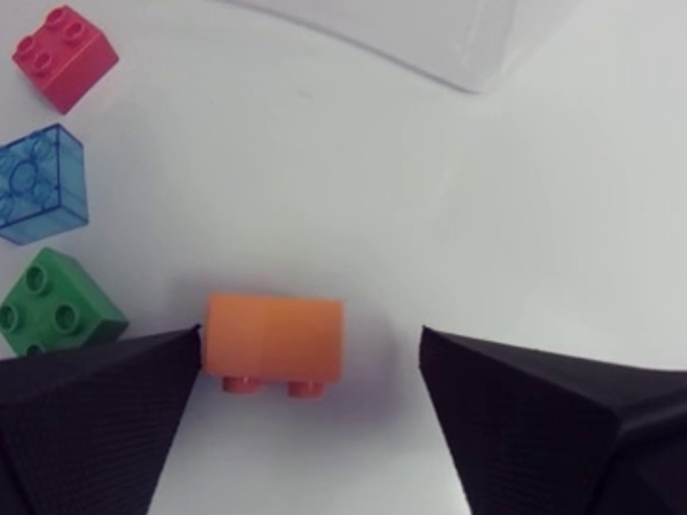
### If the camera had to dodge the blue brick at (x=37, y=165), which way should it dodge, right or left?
right

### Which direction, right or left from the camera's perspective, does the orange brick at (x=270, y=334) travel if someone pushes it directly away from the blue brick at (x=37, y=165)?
right

